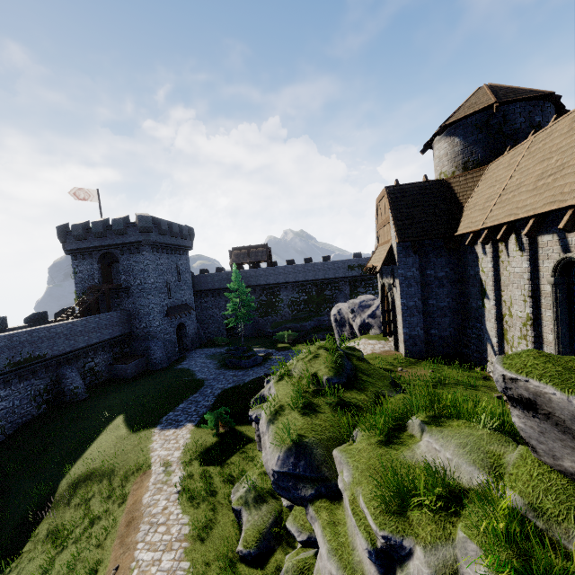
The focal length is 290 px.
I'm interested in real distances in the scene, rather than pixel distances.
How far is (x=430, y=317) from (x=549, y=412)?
436 inches

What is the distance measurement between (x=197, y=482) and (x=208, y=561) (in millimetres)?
3936

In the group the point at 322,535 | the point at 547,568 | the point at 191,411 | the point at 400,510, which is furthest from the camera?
the point at 191,411

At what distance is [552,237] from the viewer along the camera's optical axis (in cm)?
833

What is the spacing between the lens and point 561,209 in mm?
7270

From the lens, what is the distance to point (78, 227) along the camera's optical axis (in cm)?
3212

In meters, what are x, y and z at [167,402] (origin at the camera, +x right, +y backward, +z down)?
(-9.18, -22.00, 8.77)

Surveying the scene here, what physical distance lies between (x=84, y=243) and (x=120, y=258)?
4541 millimetres

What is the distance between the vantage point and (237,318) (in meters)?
37.0

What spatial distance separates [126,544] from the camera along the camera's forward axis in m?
10.5

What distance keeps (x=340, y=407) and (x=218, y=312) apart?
39390mm

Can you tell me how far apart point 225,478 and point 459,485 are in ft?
36.3

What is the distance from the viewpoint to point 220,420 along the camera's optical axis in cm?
1703

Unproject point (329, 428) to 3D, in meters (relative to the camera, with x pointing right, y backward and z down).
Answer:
(1.18, -8.15, 3.99)

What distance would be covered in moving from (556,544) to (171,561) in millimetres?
10808

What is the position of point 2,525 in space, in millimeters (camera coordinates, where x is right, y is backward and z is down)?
(-13836, -13945, 11527)

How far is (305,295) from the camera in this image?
145ft

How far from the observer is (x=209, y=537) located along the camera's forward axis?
395 inches

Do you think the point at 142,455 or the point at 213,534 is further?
the point at 142,455

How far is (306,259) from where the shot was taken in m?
47.5

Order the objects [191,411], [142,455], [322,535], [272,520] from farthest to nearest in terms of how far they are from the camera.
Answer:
[191,411], [142,455], [272,520], [322,535]

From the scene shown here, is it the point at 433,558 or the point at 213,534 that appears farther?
the point at 213,534

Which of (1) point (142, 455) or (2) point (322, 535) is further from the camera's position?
(1) point (142, 455)
